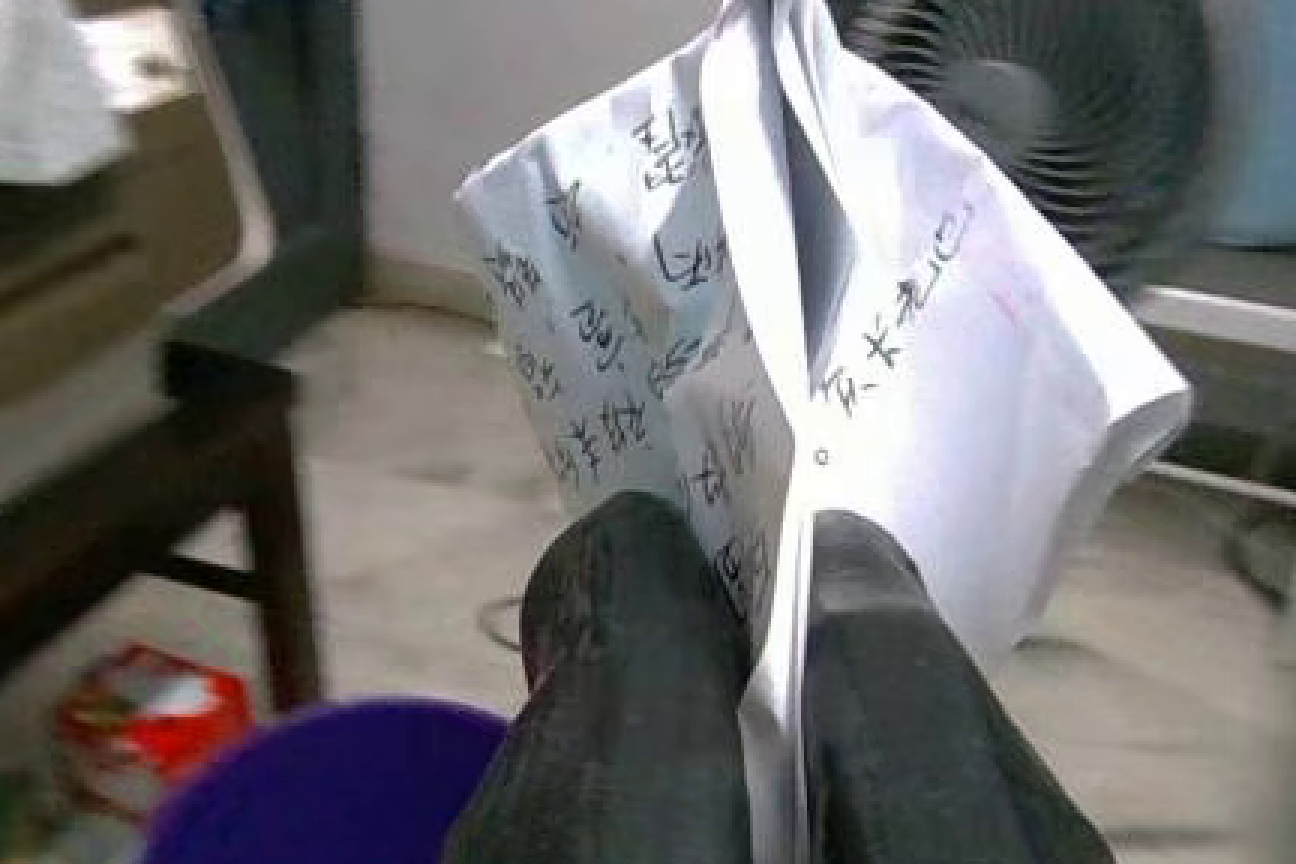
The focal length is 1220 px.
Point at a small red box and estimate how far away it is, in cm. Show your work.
Pixel: (151, 715)
Opposite edges: (70, 784), (207, 667)
Size in pixels = sqrt((207 - 70)**2 + (784 - 667)**2) = 180 px
Physical size ~ 14.7 cm
Depth = focal length * physical size / size in pixels = 1220 * 14.7 / 180 = 99.6 cm
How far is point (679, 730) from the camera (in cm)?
6.3
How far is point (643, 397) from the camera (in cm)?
10.1
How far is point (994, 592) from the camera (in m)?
0.098
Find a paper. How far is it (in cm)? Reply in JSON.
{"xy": [784, 304], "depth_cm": 8.4}
